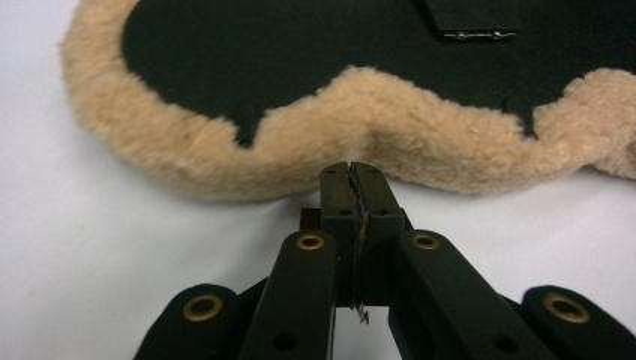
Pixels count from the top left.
1. How much depth separates pixel (299, 165) from pixel (501, 18) (cm)?
Just about 2.4 cm.
2. Is pixel (539, 53) less than 6 cm away from where the picture was taken? Return a boolean.
false
3. For this image, determine the depth of pixel (311, 96). (Unit: cm)
I'd estimate 10.4 cm.
4. What's the straight distance from pixel (311, 96) over to pixel (501, 18) (cm)?
Approximately 8.3 cm.
5. Please tell me the depth of pixel (257, 227) as seen from the camera. (Unit: cm)
11.3 cm.
6. How far from the camera would you say pixel (264, 212) is (cm)?
Roughly 11.5 cm from the viewpoint.
7. What depth does the camera see pixel (597, 302) at (cm)?
10.2 cm, roughly.
